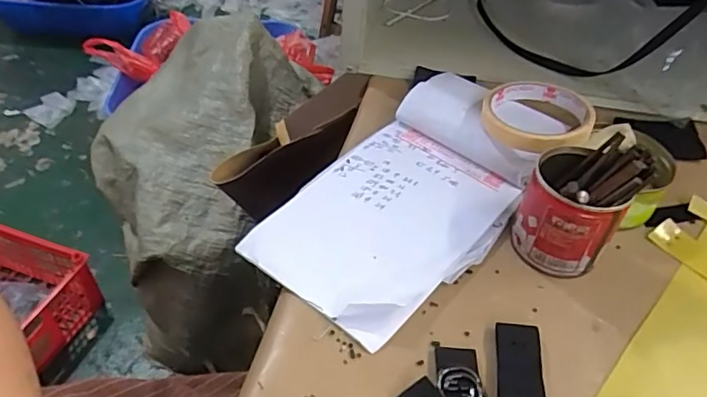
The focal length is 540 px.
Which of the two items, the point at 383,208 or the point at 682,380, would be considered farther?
the point at 383,208

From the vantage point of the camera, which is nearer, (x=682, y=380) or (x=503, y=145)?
(x=682, y=380)

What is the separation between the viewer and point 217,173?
2.276 ft

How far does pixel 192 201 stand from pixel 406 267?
1.877 feet

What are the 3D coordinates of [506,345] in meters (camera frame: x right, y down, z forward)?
(0.094, 0.091, 0.330)

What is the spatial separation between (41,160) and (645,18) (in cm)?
156.2

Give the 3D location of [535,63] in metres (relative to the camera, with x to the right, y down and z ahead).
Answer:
(0.204, -0.151, 0.600)

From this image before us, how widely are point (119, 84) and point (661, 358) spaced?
1.504m

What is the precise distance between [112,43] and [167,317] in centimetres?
109.4

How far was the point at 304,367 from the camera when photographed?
31.8 cm

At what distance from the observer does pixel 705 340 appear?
1.153 ft

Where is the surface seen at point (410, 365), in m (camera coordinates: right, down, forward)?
(0.035, 0.102, 0.326)

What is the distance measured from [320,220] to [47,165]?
1420 mm

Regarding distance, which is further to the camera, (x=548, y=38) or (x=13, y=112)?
(x=13, y=112)

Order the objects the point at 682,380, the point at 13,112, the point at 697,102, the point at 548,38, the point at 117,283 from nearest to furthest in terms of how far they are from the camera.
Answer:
1. the point at 682,380
2. the point at 697,102
3. the point at 548,38
4. the point at 117,283
5. the point at 13,112

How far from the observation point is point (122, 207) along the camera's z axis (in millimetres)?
927

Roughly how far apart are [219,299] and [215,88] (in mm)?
373

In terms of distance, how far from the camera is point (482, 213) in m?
0.413

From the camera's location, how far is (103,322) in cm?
117.2

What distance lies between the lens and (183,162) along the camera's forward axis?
89.5cm

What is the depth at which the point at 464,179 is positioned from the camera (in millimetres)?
442

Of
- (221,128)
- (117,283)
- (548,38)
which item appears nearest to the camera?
(548,38)

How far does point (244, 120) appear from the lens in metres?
0.897
